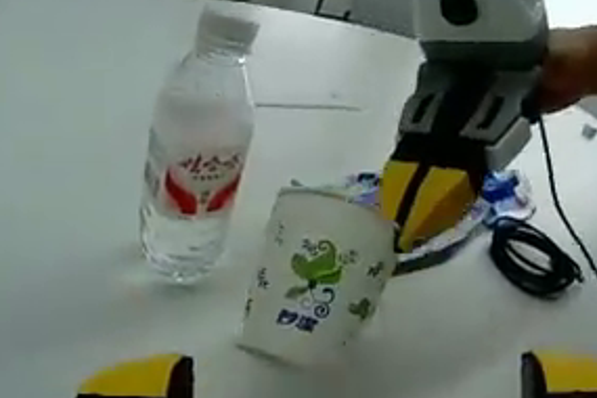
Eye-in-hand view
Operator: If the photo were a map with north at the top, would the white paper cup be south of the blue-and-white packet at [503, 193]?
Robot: Yes
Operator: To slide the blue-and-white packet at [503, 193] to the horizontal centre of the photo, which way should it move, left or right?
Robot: Left
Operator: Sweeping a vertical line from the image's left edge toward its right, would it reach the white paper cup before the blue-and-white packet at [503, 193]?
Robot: Yes
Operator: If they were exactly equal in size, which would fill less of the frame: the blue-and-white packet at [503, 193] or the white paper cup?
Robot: The blue-and-white packet
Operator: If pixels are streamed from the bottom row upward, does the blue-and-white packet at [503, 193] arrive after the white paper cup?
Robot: Yes
